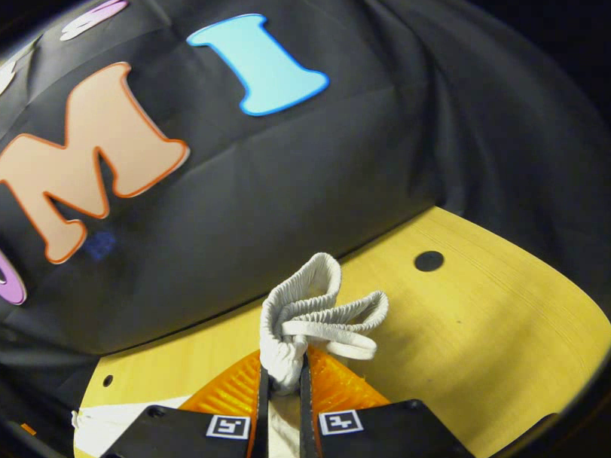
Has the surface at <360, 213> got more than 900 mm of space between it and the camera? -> nope
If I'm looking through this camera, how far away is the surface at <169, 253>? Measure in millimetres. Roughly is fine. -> 329 mm
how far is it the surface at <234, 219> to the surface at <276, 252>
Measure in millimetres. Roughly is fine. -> 93 mm
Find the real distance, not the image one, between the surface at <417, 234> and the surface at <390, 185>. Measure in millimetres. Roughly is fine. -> 125 mm
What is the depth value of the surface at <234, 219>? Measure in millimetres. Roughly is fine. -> 340 mm
